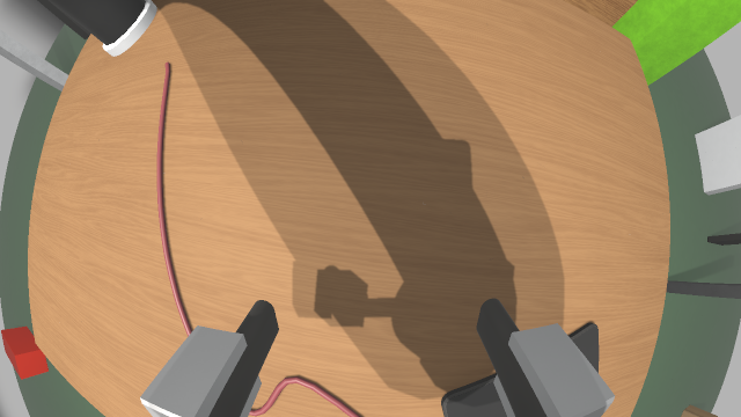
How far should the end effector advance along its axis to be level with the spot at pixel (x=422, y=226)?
72 mm
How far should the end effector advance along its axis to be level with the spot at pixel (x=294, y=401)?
23 mm
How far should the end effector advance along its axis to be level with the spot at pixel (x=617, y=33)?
171 mm
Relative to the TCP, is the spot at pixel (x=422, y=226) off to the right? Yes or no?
yes
